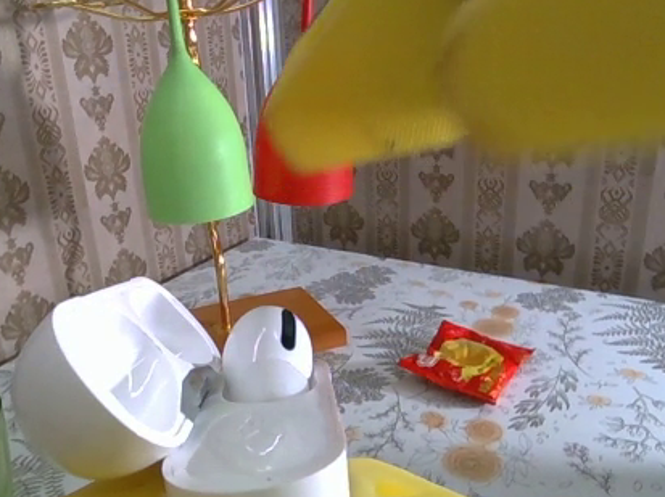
### Do you know how wide the lid at 103,369 is (cm)? A rough figure will do.
2 centimetres

### Determine the distance from the white earbud at 268,351 to the lid at 103,369. (Unit: cm) A rough figure will do.
3 centimetres

